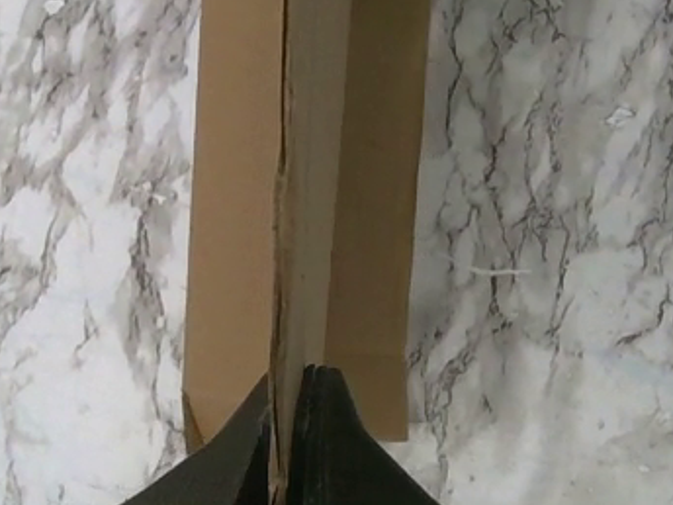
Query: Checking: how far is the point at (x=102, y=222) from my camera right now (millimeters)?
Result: Around 383 mm.
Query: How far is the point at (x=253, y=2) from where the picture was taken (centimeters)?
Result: Close to 22.0 cm.
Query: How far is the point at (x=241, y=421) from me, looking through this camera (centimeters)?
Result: Around 11.1 cm.
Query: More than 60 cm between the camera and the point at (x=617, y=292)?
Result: No
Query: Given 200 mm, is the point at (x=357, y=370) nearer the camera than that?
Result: No
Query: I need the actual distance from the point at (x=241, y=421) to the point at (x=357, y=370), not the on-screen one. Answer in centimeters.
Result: About 19.8 cm.
